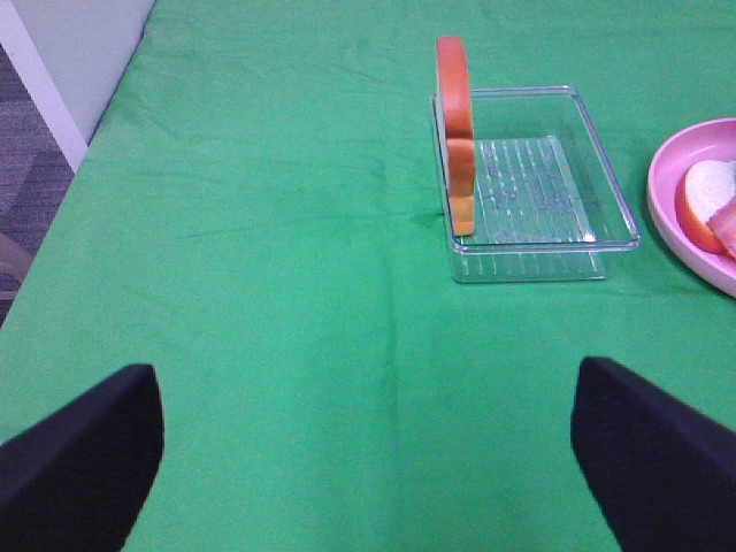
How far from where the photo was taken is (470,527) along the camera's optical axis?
33.3cm

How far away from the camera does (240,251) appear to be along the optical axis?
47.4 cm

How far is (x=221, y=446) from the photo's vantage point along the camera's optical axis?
0.368 m

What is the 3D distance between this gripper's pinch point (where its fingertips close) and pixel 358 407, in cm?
27.1

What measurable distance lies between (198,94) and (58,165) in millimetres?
1098

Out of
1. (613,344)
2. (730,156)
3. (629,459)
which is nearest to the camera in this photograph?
(629,459)

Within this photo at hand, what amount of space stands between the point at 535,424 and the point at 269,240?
0.252 meters

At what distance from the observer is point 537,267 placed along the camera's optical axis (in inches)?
16.93

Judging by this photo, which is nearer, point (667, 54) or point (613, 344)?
point (613, 344)

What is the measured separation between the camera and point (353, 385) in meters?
0.392

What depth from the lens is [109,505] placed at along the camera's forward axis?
100 mm

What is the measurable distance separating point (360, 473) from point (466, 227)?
208 millimetres

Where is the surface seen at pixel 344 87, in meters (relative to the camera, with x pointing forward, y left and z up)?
(0.620, 0.023, 0.178)

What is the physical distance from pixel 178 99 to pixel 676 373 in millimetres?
531

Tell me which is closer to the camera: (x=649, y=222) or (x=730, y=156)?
(x=649, y=222)

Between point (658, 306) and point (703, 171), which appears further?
point (703, 171)

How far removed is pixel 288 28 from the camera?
706 millimetres

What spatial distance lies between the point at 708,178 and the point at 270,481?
0.419 m

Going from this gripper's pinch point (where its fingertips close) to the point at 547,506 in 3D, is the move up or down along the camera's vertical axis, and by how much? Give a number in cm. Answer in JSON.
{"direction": "down", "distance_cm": 11.9}

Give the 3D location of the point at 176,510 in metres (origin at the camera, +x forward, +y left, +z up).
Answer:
(0.345, 0.114, -0.156)

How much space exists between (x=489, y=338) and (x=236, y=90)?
395mm

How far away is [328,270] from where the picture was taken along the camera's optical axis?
45.7cm

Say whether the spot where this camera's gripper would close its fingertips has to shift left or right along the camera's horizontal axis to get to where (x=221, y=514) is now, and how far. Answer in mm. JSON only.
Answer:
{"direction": "left", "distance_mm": 86}

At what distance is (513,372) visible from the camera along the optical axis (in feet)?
1.293

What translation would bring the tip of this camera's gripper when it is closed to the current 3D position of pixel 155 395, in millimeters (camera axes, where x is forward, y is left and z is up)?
(-1, 44, 1)

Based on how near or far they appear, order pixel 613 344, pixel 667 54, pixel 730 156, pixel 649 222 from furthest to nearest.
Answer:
pixel 667 54 → pixel 730 156 → pixel 649 222 → pixel 613 344

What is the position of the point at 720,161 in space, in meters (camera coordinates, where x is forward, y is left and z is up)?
(0.494, -0.306, 0.077)
